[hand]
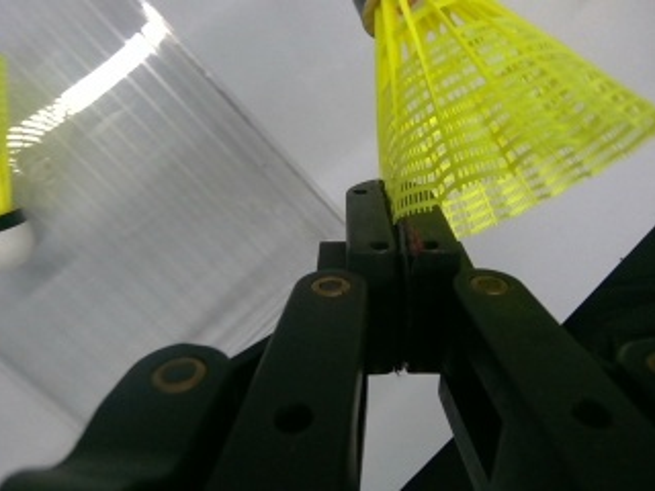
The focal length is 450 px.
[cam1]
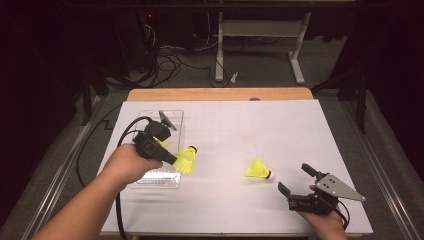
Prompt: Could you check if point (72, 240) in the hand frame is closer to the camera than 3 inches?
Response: No

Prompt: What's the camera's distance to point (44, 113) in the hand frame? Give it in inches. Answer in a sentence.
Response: As far as I can tell, point (44, 113) in the hand frame is 8.3 inches from the camera.

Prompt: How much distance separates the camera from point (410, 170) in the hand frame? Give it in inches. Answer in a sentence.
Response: The image puts point (410, 170) in the hand frame at a depth of 4.1 inches.

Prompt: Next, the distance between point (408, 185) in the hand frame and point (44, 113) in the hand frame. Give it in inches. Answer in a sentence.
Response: Point (408, 185) in the hand frame and point (44, 113) in the hand frame sit about 7.3 inches from each other.

